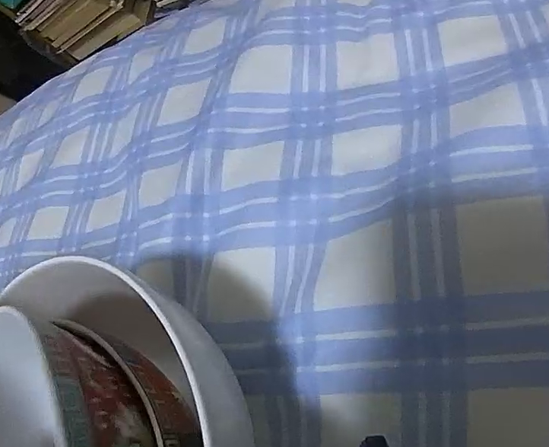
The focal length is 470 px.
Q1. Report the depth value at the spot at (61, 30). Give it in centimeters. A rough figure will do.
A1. Around 90cm.

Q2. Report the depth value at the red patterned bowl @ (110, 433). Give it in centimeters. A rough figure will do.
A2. Around 10cm.

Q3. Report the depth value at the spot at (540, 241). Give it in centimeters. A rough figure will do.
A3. Around 13cm.

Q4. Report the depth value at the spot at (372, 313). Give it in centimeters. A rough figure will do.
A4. Around 15cm.

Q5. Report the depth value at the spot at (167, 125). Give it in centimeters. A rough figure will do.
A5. Around 24cm.

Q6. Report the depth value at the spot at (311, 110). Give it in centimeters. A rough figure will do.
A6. Around 20cm.

